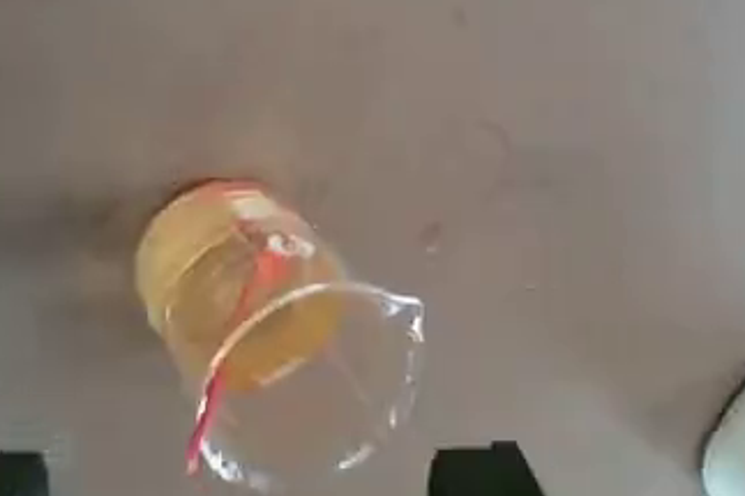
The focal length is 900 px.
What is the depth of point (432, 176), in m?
0.387
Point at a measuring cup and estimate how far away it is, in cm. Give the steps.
Position in the image: (291, 351)
Endpoints: (248, 183), (328, 472)
Size in pixels = √((328 - 248)² + (472 - 183)²) = 300 px
Real size ≈ 10.9 cm
Distance = focal length × real size / size in pixels = 900 × 10.9 / 300 = 32.7 cm
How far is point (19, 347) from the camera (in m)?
0.343
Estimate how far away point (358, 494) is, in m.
0.448
